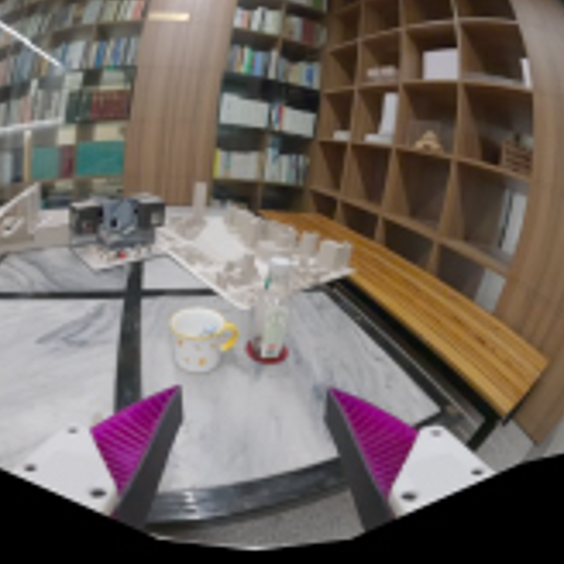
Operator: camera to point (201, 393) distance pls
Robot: The depth is 0.484m.
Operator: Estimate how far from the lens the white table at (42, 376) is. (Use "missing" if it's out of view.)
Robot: It's about 0.402m away.
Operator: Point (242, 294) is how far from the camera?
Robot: 0.841m.
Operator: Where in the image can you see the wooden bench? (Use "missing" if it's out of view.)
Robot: (438, 324)
